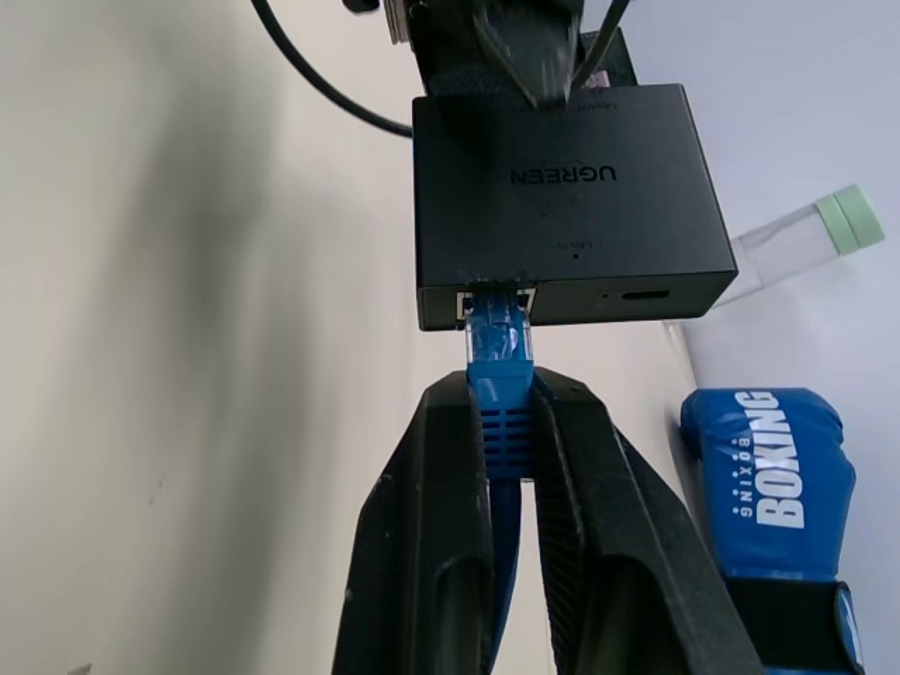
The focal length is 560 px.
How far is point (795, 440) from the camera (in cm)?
62.5
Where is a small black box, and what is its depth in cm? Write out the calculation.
Pixel: (585, 207)
Opposite edges: (417, 214), (715, 199)
Span in pixels = √((715 - 417)² + (214 - 199)²) = 298 px
Physical span ≈ 6.3 cm
Depth = focal length × physical span / span in pixels = 560 × 6.3 / 298 = 11.8 cm
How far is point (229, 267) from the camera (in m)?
0.20
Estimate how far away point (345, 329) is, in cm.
23.6
